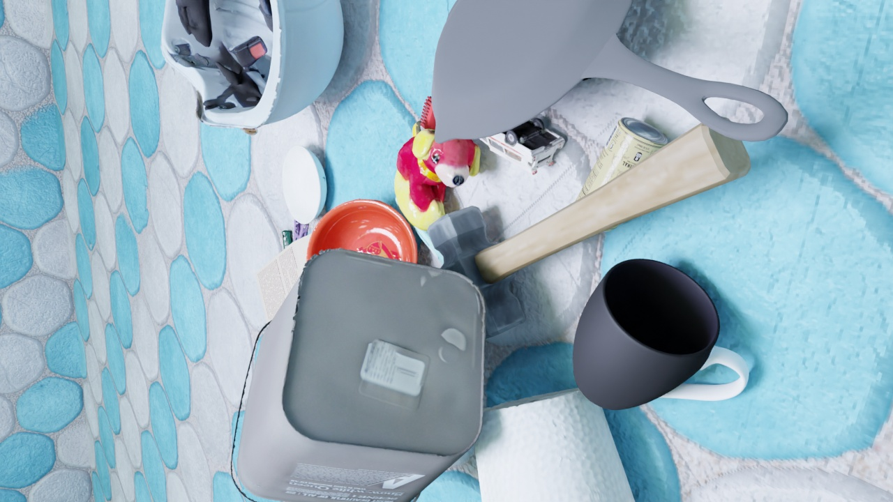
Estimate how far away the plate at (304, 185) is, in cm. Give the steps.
Edges: (303, 146), (303, 224)
True size parallel to the image plane ≈ 10.3 cm
Size in pixels = 224 - 146 = 78 px
Focal length ≈ 640 px
Depth = focal length × true size / size in pixels = 640 × 10.3 / 78 = 84.5 cm
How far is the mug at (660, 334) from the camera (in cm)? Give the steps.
Edges: (572, 367), (748, 367)
True size parallel to the image plane ≈ 12.6 cm
Size in pixels = 748 - 572 = 176 px
Depth = focal length × true size / size in pixels = 640 × 12.6 / 176 = 45.8 cm
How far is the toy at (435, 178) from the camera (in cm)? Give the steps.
Edges: (468, 139), (417, 229)
True size parallel to the image plane ≈ 10.2 cm
Size in pixels = √((468 - 417)² + (229 - 139)²) = 103 px
Depth = focal length × true size / size in pixels = 640 × 10.2 / 103 = 63.4 cm
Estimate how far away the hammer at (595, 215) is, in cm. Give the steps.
Edges: (484, 311), (742, 142)
True size parallel to the image plane ≈ 23.1 cm
Size in pixels = √((742 - 484)² + (311 - 142)²) = 308 px
Depth = focal length × true size / size in pixels = 640 × 23.1 / 308 = 48.0 cm
